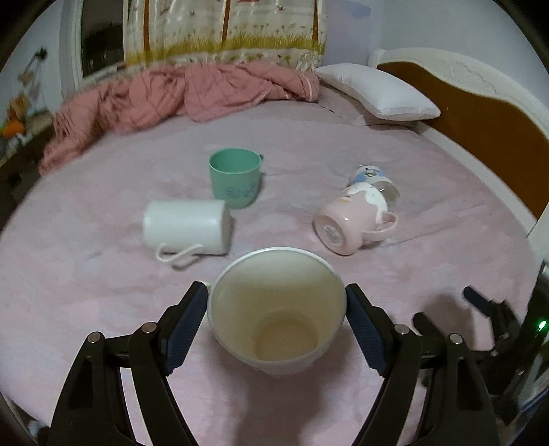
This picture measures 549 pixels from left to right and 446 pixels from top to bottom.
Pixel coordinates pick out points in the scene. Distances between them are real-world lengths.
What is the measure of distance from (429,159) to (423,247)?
52.2 cm

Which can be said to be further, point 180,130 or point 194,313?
point 180,130

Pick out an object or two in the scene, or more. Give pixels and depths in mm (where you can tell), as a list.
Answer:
- pink blanket [185, 96]: 795 mm
- green cup [235, 178]: 327 mm
- headboard [487, 127]
- pillow [377, 93]: 644 mm
- pink mug [353, 220]: 264 mm
- glass jar [376, 180]

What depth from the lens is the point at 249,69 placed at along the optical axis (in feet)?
2.85

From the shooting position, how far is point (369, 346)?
7.1cm

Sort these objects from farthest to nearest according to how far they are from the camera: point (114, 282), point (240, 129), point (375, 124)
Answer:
point (375, 124)
point (240, 129)
point (114, 282)

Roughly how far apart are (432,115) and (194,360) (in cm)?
119.1

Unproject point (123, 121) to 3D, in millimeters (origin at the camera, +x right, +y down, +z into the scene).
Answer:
(-700, -504, 702)

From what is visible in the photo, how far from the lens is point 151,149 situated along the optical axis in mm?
575

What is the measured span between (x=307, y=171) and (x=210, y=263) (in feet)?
1.04

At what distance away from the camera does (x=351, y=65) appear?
789 mm

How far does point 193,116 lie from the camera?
791mm

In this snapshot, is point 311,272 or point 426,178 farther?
point 426,178

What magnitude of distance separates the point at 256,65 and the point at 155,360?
4.093ft

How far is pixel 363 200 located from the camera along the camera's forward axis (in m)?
0.28

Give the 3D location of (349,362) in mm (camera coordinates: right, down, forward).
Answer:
(81, 143, 183)

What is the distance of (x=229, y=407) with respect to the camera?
0.486 feet

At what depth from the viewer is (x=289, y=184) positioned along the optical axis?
43.5 centimetres
